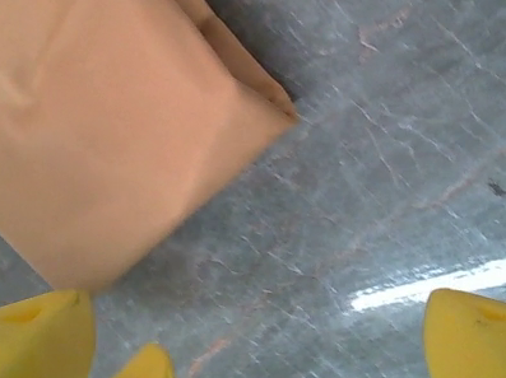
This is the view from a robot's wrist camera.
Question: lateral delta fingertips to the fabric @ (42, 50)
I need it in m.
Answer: Probably 0.104 m to the left.

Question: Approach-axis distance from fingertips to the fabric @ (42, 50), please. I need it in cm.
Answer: I'd say 16.3 cm.

